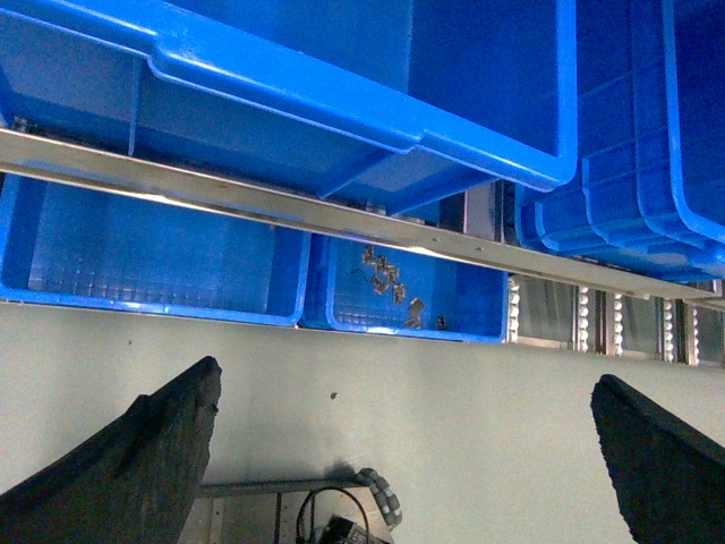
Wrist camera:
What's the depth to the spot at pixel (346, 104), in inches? The spot at pixel (346, 104) sits about 7.0 inches away.
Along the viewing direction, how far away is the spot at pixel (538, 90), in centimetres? Around 27.2 centimetres.
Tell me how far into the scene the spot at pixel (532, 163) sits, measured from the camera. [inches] Its depth is about 9.2 inches.
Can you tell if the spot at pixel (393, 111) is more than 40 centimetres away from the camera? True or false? False.
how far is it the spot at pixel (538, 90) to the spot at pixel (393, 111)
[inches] Close to 5.3 inches.
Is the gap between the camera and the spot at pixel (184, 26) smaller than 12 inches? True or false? True.
